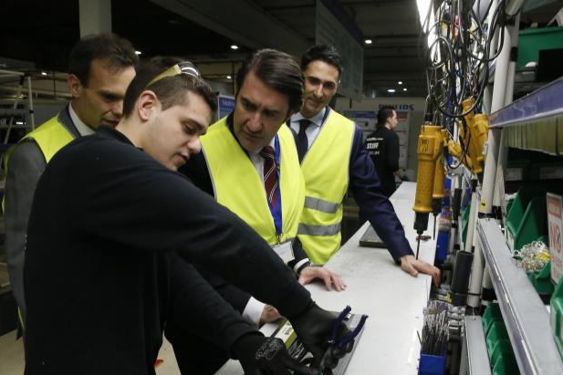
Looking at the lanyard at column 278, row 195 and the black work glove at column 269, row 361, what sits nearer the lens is the black work glove.
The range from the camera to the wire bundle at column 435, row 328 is 1.5 m.
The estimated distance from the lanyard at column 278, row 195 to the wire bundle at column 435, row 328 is 0.6 m.
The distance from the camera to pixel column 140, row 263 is 1.2 m.
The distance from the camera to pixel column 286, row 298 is 1.1 m.
